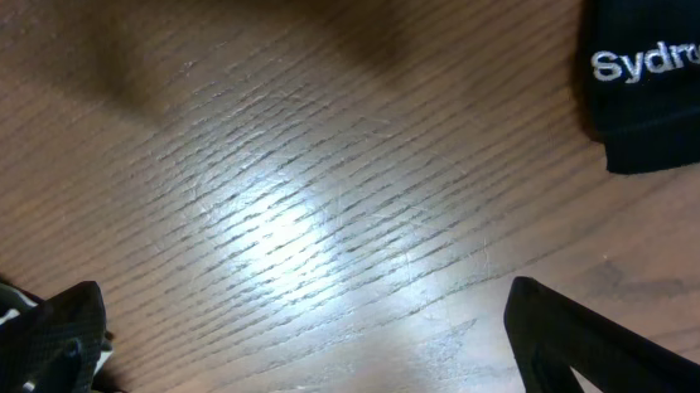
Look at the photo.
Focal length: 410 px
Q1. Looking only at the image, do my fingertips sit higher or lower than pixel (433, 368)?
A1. higher

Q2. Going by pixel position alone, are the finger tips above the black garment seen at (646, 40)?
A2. no

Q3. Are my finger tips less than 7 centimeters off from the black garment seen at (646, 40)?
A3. no

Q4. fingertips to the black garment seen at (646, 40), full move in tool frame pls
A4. 10.0 centimeters right, 5.5 centimeters up and 5.1 centimeters forward

